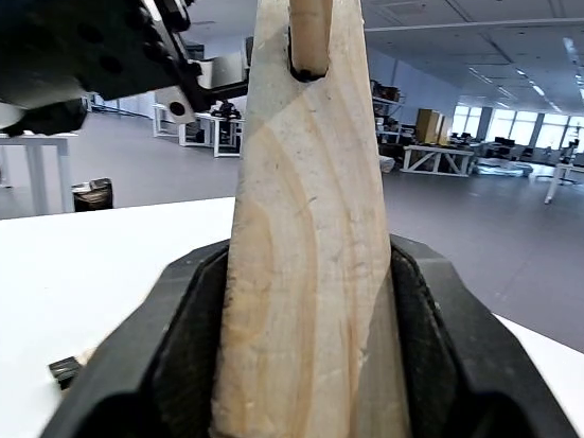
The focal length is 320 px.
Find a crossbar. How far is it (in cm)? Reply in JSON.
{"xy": [310, 9], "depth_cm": 7.7}
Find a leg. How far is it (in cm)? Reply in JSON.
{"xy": [312, 275], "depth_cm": 7.5}
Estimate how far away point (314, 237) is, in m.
0.078
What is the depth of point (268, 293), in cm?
7.4
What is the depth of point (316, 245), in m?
0.077
